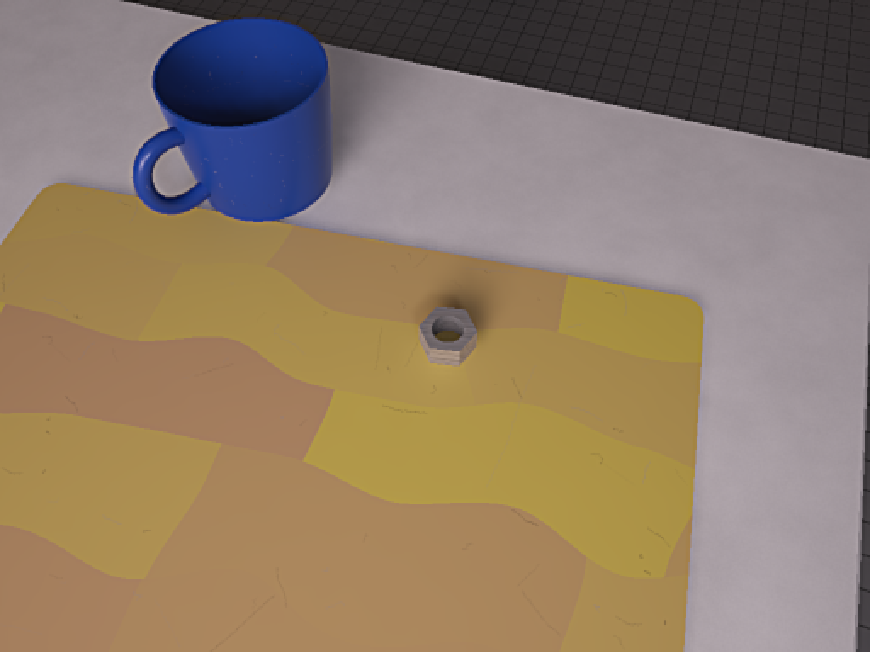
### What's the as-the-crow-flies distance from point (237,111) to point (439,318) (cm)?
19.6

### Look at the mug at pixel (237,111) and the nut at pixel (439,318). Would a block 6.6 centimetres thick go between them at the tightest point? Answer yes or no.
Yes.

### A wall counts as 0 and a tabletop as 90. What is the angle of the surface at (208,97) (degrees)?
5

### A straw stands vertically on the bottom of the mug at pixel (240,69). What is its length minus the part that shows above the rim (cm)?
6.9

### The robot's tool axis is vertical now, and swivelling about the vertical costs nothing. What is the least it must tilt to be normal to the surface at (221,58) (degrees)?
86

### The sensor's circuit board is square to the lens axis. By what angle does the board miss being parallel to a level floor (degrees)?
35

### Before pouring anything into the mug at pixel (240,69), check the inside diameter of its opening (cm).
8.8

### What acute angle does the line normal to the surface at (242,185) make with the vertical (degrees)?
84

